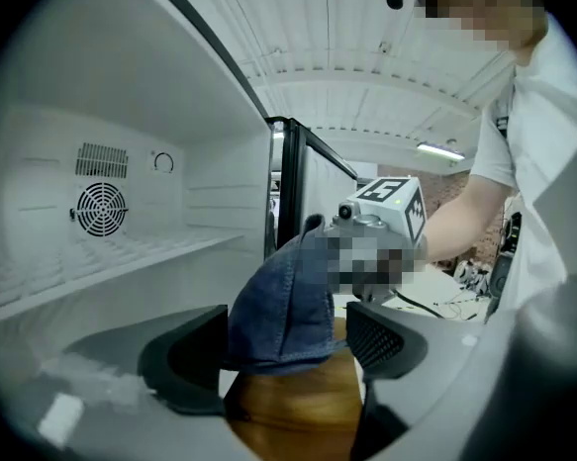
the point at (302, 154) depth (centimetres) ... 26.3
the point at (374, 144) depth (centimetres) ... 279.6
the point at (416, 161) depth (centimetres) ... 265.8
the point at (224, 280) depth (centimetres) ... 29.7
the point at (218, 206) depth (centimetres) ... 27.9
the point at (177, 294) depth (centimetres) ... 29.4
